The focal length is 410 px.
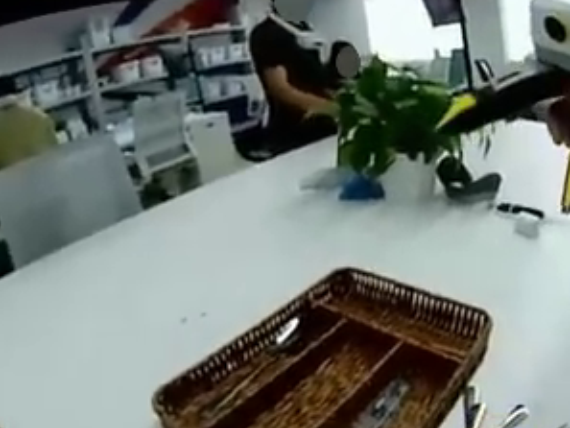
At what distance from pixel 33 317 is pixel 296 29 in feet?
4.769

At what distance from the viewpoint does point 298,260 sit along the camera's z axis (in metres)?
0.769

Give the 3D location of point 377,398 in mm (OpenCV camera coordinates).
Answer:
(110, 207, 422)

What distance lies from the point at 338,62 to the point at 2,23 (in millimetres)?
4507

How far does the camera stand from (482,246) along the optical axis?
706 mm

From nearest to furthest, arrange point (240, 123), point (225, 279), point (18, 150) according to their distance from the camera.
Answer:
1. point (225, 279)
2. point (18, 150)
3. point (240, 123)

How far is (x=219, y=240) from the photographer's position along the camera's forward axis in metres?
0.901

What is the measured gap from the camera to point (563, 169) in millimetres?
1026

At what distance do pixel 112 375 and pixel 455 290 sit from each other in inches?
21.31

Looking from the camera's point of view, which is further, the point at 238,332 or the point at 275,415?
the point at 238,332

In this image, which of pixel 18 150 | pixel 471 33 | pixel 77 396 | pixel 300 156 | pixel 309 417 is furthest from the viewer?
pixel 471 33

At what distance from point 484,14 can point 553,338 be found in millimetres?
5606

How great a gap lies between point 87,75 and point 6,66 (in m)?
1.178

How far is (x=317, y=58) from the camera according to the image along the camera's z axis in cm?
162.9

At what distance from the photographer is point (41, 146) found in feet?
6.588

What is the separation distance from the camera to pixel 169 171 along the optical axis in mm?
3234

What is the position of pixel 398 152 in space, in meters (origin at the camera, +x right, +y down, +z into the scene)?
(0.254, -0.138, 0.878)

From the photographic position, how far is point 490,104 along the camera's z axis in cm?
31.1

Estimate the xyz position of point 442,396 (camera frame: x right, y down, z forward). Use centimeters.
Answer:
(16.2, 17.7, 35.5)

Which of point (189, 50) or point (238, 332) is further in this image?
point (189, 50)

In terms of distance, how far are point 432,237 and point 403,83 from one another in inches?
13.31

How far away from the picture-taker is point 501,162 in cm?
115.2

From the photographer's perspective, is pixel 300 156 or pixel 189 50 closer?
pixel 300 156
